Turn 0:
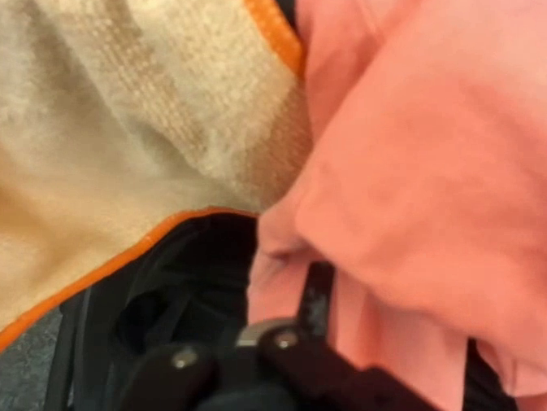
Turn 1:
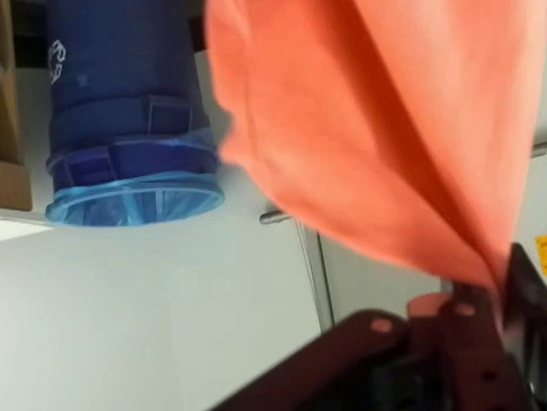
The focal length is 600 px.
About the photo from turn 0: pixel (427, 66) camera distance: 11.4cm.
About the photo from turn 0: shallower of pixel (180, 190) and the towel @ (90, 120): The towel @ (90, 120).
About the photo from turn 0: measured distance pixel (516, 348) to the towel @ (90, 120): 13.3cm.
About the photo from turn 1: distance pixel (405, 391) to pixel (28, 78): 292.1cm.
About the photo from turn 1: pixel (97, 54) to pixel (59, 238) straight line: 76.8cm.
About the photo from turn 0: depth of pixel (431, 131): 11.6cm.
